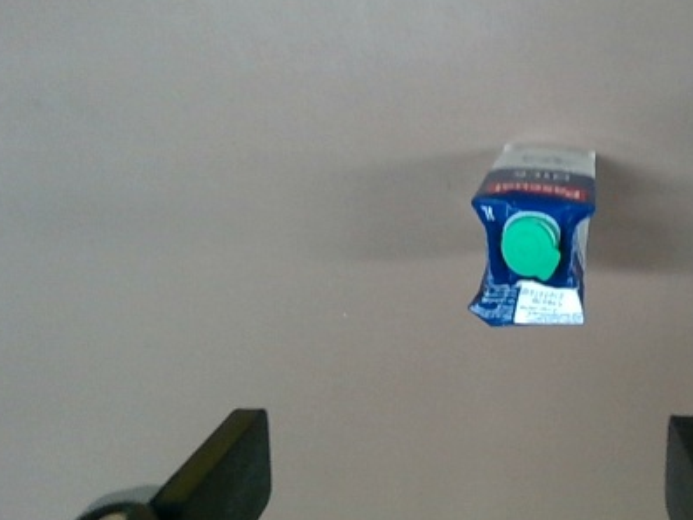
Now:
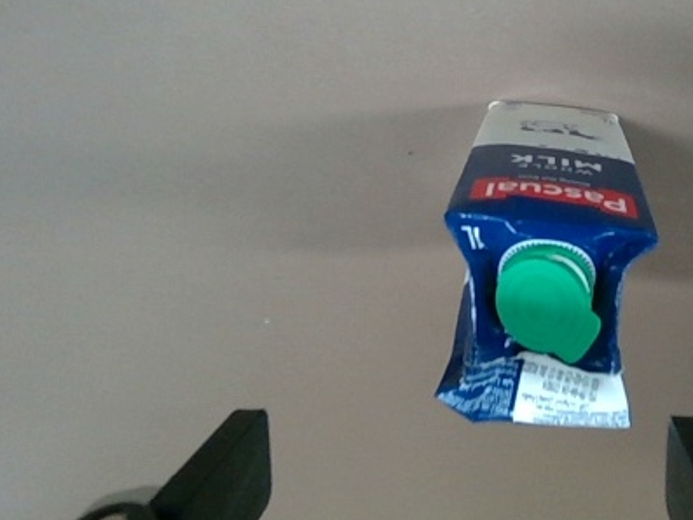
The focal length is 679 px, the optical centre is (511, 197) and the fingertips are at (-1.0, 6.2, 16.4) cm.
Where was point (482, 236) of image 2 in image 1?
[493, 212]
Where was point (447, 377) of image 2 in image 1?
[475, 298]
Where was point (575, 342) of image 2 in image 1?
[546, 267]
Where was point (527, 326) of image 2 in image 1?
[519, 260]
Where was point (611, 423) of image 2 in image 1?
[572, 320]
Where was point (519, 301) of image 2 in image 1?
[514, 246]
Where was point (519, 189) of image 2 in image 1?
[515, 186]
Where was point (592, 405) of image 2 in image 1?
[560, 309]
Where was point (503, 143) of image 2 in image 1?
[509, 167]
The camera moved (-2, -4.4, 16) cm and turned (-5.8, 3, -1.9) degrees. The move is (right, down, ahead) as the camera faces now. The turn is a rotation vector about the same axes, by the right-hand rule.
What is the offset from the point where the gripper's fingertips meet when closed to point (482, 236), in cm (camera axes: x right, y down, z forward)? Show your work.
Same point in image 1: (493, 212)
Lens distortion: small
Corrected for the turn = (493, 212) rotated by (5.8, -3, 1.9) degrees = (458, 142)
Disparity in y = 142 - 236 = -94 px
Pixels from centre = 142 - 197 = -55 px
Depth = (focal length * move down - pixels from centre * move ahead) / disparity = (679 * (-4.4) - (-55) * 16) / (-94) = (-2987.6 - (-880)) / (-94) = -2107.6 / (-94) = 22.4 cm
Right of the camera = (x - centre x) * depth / focal length = (482 - 511) * 22.4 / 679 = -1.0 cm
Down from the camera = (y - centre y) * depth / focal length = (236 - 197) * 22.4 / 679 = 1.3 cm
Offset = (right, down, depth) - fingertips = (-1.0, 1.3, 22.4) - (-1.0, 6.2, 16.4) = (0.0, -4.9, 6.0) cm
Between the fingers? no
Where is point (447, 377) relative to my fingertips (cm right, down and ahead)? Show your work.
Same point in image 1: (475, 298)
Lens distortion: small
Corrected for the turn = (475, 298) rotated by (5.8, -3, 1.9) degrees = (438, 227)
Disparity in y = 227 - 377 = -150 px
Pixels from centre = 227 - 197 = 30 px
Depth = (focal length * move down - pixels from centre * move ahead) / disparity = (679 * (-4.4) - 30 * 16) / (-150) = (-2987.6 - 480) / (-150) = -3467.6 / (-150) = 23.1 cm
Right of the camera = (x - centre x) * depth / focal length = (447 - 511) * 23.1 / 679 = -2.2 cm
Down from the camera = (y - centre y) * depth / focal length = (377 - 197) * 23.1 / 679 = 6.1 cm
Offset = (right, down, depth) - fingertips = (-2.2, 6.1, 23.1) - (-1.0, 6.2, 16.4) = (-1.2, -0.1, 6.7) cm
Between the fingers? no
